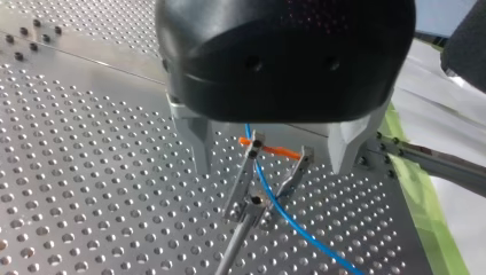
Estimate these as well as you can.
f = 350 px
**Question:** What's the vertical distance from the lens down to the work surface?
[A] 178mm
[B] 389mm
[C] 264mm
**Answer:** C

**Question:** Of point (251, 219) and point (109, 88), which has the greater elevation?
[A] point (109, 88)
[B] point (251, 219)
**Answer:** B

